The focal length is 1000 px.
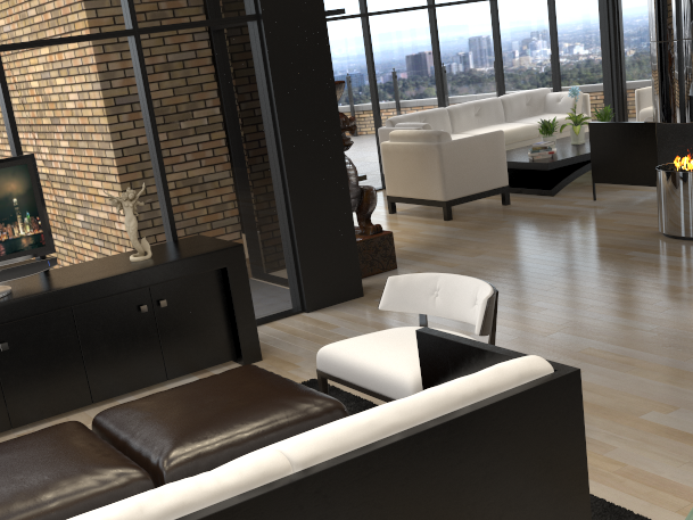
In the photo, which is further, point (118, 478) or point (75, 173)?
point (75, 173)

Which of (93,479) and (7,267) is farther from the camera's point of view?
(7,267)

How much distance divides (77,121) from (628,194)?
5.70 meters

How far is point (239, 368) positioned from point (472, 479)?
1830 millimetres

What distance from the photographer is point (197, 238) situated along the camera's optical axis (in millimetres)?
6398

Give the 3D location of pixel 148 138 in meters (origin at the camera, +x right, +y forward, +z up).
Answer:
(-1.26, 6.46, 0.77)

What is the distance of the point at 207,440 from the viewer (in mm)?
3763

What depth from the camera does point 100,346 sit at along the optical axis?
5.69 m

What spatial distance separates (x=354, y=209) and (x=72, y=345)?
3.07m

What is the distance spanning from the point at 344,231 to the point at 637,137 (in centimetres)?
338

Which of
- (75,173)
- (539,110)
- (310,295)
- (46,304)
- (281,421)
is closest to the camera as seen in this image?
(281,421)

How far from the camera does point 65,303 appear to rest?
5.47 m

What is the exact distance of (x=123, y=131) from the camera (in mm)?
6367

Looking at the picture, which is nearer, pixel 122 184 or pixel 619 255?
pixel 122 184

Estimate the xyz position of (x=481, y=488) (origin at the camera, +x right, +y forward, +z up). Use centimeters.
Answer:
(40, 296, -68)

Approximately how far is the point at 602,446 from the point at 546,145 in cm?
651

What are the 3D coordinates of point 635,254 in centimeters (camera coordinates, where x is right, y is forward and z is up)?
(216, 749, 4)

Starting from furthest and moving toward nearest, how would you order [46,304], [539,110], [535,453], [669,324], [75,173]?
[539,110] → [75,173] → [669,324] → [46,304] → [535,453]

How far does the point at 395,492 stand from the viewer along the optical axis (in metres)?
2.78

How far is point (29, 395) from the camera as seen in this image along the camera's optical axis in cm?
550

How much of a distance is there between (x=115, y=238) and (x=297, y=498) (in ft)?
13.4

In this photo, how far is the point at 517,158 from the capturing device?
10.7m

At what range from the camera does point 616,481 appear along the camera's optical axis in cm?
395
